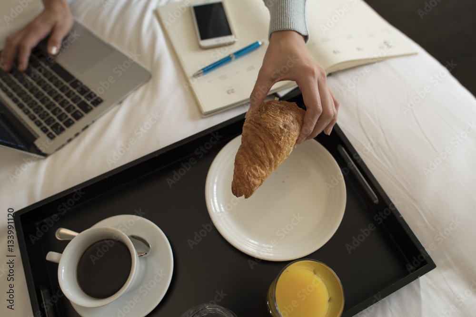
- What distance is the croissant from the camera at? [centimetres] Digits only.
= 41.5
- distance from camera to the blue pen? [centimetres] Digits only.
= 56.1
- Find the distance between the white plate at x=279, y=204 and the camera. [centimetres] Digits only.
= 46.5
- So which is further, pixel x=389, y=215 or pixel x=355, y=8?
= pixel x=355, y=8
- Estimate the camera's range to the metal spoon. [centimetres] Digits only.
= 41.8
- Distance of the croissant at x=265, y=144 relative to the white plate at x=279, y=204? [centimetres] Digits only.
= 10.2
- What's the distance between the white coffee cup at x=74, y=258 and pixel x=44, y=26? [centimetres] Digits only.
= 45.0
- Tell me whether the white coffee cup is closer to the camera than pixel x=44, y=26.
= yes
